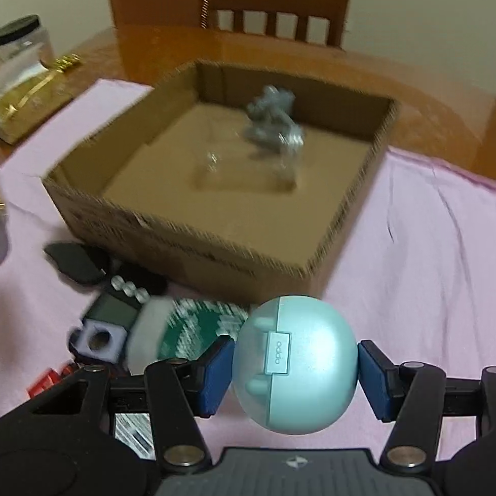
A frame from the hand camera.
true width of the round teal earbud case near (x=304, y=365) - 4 centimeters.
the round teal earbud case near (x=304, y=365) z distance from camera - 12 centimeters.
